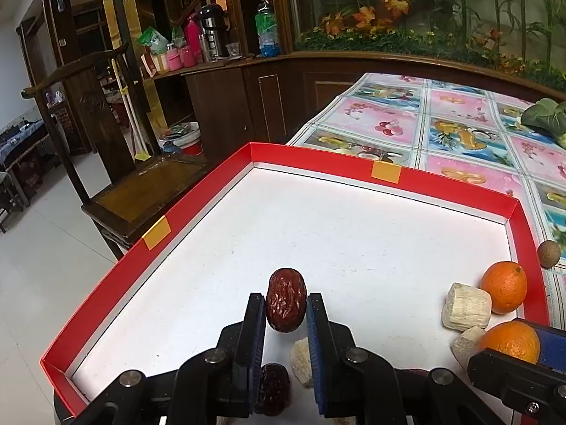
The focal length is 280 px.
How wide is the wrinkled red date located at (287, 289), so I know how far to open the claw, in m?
0.016 m
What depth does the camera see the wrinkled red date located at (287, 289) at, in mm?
117 mm
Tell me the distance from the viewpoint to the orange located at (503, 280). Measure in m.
0.126 m
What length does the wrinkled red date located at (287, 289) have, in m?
0.028 m
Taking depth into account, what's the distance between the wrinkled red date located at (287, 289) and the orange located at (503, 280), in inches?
5.0 in
